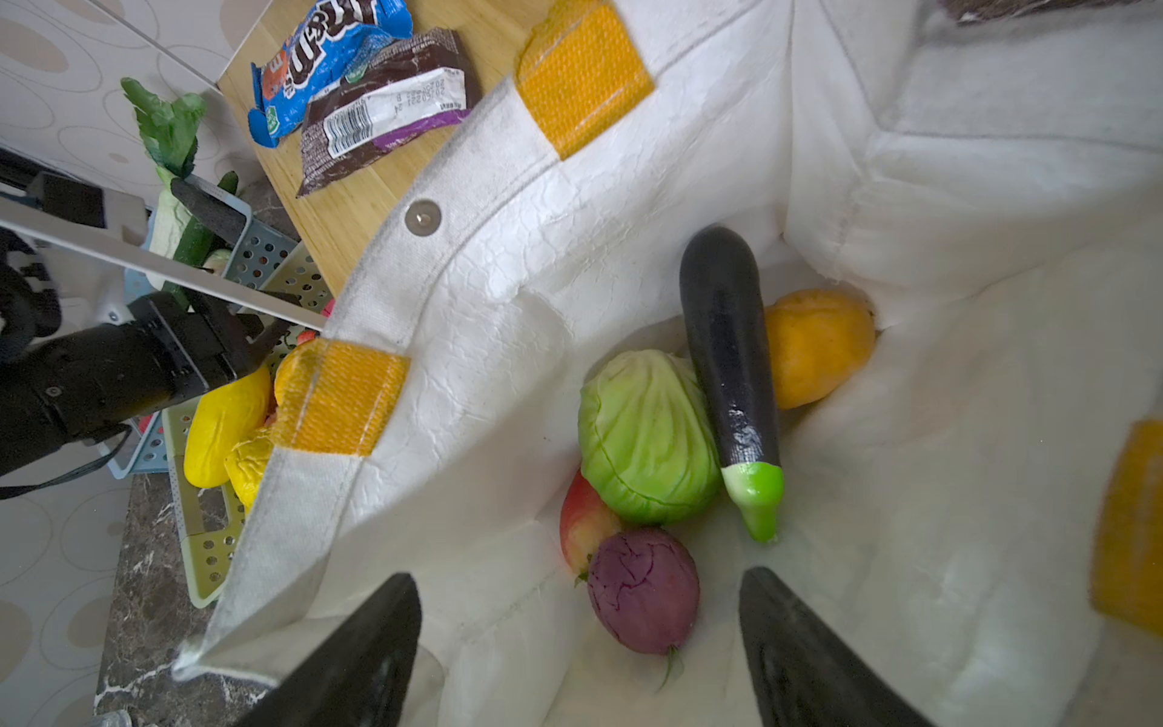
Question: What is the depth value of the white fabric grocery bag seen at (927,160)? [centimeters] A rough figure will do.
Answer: ~11 cm

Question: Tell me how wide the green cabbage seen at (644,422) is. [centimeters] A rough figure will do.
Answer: ~7 cm

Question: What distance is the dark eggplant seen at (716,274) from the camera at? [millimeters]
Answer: ~220 mm

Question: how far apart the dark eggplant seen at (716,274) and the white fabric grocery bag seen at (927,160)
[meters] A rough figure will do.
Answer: ~0.11 m

